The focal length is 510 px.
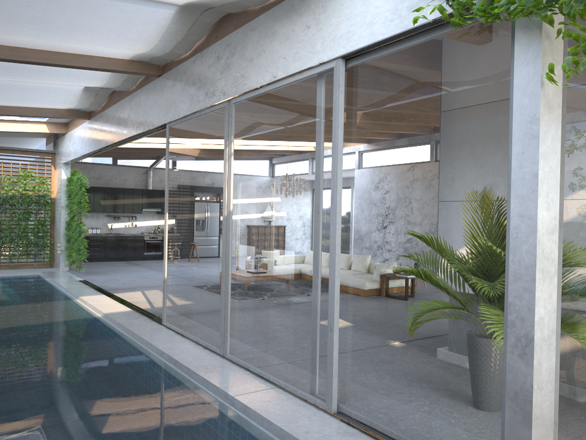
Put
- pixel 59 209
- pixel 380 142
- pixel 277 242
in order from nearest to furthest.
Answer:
pixel 380 142 < pixel 277 242 < pixel 59 209

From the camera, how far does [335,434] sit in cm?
354

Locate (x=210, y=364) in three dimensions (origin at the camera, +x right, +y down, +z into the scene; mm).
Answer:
(-838, 1459, 5146)

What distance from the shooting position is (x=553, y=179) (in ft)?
8.68

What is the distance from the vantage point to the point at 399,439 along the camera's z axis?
3.43 m

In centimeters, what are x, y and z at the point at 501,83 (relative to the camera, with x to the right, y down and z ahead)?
(117, -76, 285)

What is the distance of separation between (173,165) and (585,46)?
525cm

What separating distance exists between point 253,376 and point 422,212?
244 cm

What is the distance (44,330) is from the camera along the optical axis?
667 centimetres

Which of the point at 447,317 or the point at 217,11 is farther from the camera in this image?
the point at 217,11

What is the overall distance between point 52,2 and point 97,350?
369 cm

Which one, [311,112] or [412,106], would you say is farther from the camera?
[311,112]

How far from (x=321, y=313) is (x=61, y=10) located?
3.90 meters

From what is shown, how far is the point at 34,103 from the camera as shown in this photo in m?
9.26

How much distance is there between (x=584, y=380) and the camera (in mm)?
2984

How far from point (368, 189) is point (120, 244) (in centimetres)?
1347

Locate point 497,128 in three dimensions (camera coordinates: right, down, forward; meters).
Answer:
(1.15, -0.52, 2.87)

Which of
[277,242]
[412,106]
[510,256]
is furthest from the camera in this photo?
[277,242]

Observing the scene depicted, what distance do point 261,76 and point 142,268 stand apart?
10.1 metres

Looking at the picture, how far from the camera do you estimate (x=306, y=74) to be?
423 centimetres

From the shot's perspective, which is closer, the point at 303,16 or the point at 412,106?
the point at 412,106

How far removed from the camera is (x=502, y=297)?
2.83 metres

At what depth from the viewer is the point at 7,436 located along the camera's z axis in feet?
11.6
